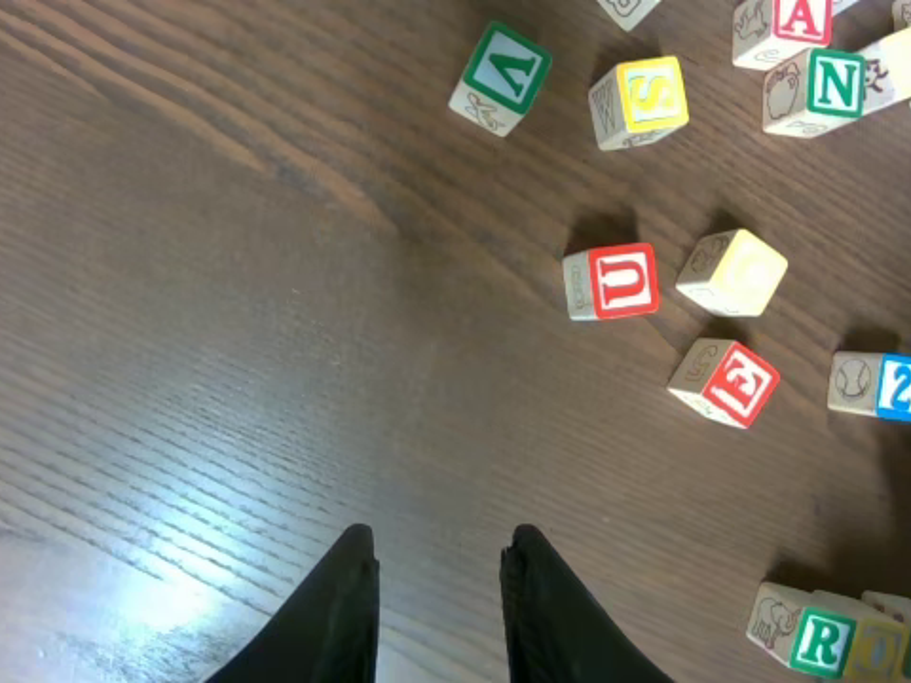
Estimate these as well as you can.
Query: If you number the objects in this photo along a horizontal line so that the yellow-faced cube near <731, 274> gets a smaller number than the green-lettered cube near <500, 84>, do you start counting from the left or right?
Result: right
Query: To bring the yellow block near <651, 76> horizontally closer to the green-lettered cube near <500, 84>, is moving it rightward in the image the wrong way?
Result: yes
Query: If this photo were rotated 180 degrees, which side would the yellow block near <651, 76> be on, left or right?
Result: left
